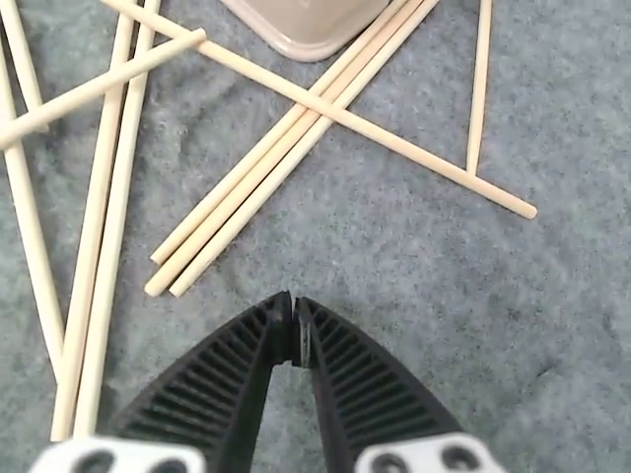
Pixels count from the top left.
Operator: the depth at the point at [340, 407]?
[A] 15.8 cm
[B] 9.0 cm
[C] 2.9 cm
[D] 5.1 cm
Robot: B
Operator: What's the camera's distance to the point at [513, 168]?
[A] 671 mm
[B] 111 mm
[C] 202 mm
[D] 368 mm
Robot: C
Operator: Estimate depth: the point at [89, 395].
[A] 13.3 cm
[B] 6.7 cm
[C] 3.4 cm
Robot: A
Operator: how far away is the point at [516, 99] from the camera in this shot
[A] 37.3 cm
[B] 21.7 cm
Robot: B
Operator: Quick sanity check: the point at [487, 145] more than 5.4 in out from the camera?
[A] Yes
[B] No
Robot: A
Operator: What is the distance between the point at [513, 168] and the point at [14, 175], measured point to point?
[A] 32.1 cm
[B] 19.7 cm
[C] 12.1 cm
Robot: B
